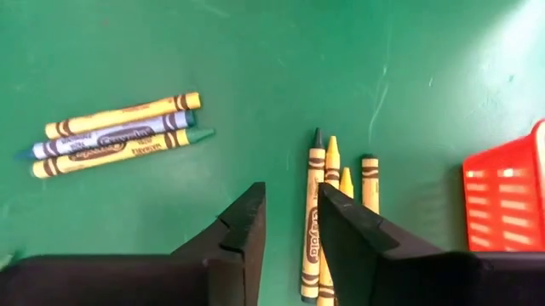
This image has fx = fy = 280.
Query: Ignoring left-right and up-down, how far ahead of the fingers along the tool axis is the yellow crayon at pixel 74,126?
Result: 4.1 cm
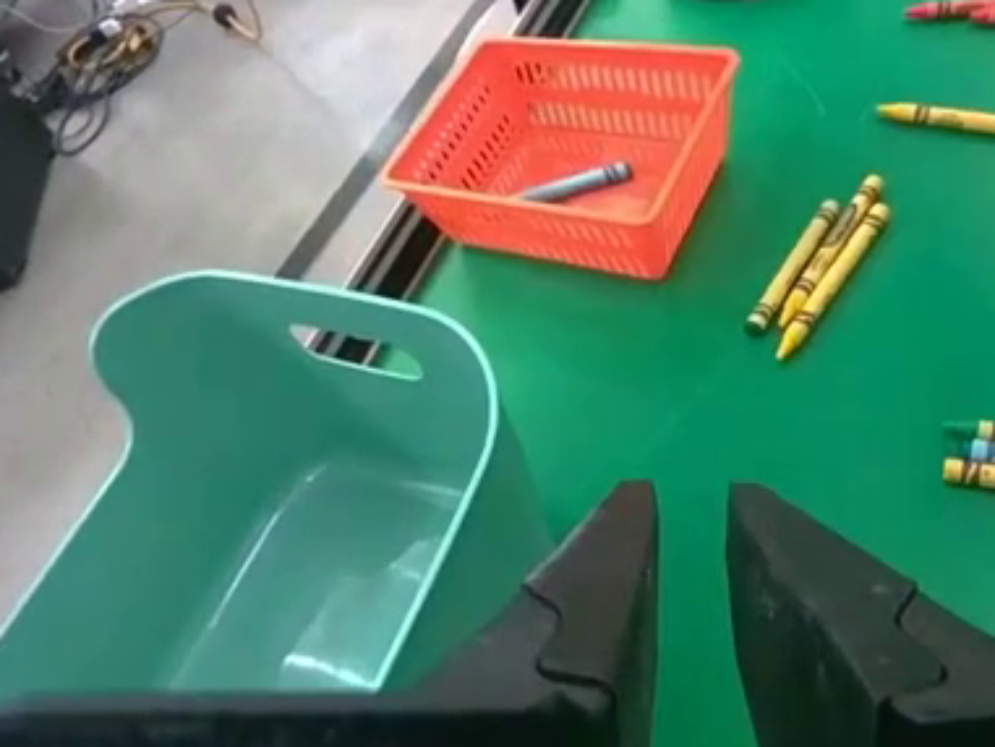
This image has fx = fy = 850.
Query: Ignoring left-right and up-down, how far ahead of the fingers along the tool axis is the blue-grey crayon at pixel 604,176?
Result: 35.7 cm
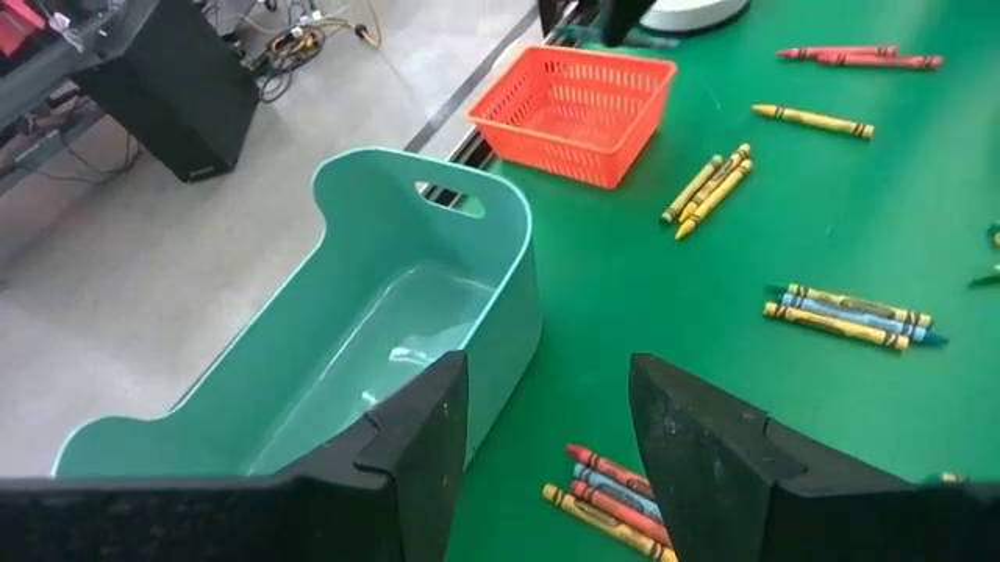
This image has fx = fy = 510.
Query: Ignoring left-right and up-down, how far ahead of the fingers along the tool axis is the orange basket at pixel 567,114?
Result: 42.8 cm
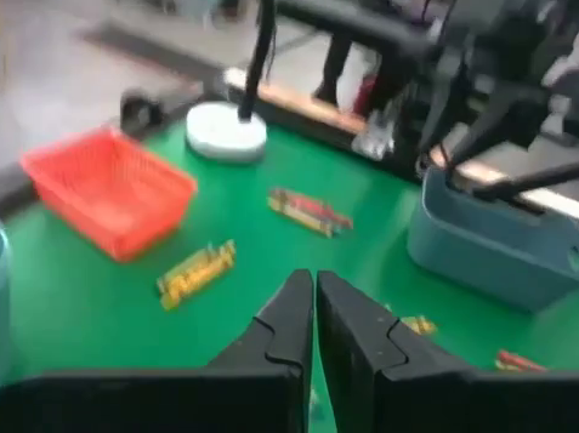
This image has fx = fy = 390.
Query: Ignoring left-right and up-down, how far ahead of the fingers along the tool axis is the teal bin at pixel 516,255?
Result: 29.1 cm
